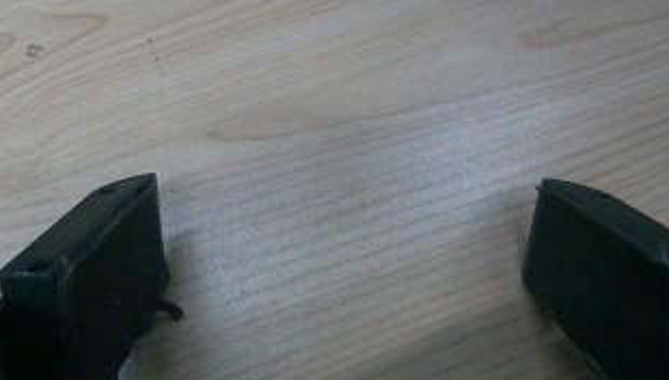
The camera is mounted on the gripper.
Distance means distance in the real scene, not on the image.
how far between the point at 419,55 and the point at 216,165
Around 7.9 cm

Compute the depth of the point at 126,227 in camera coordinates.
Around 8.1 cm

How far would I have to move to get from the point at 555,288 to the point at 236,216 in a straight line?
Around 8.3 cm

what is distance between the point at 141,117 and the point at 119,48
Around 3.1 cm

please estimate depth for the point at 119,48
Around 15.8 cm

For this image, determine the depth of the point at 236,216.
Around 13.5 cm

